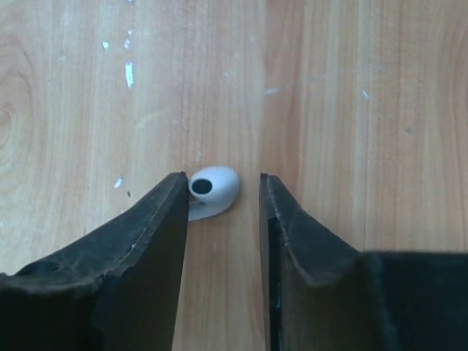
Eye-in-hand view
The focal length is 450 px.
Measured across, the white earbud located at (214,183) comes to 16 mm.
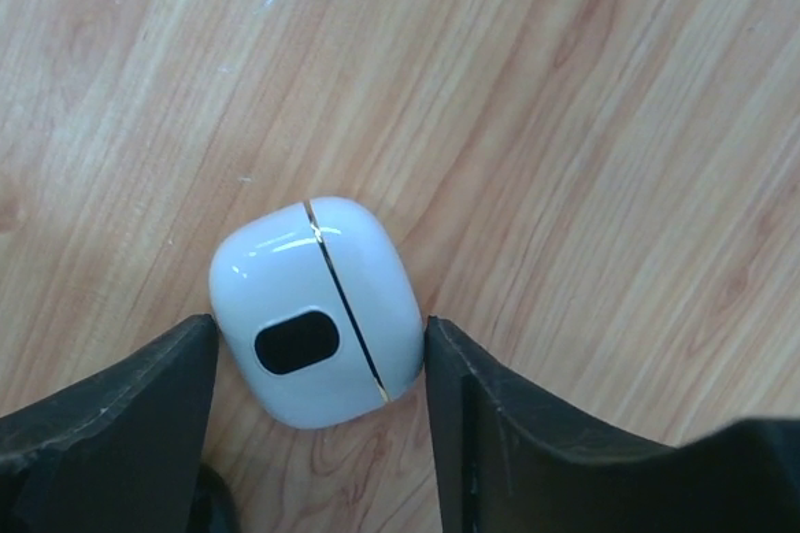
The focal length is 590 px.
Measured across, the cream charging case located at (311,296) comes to 43 mm.
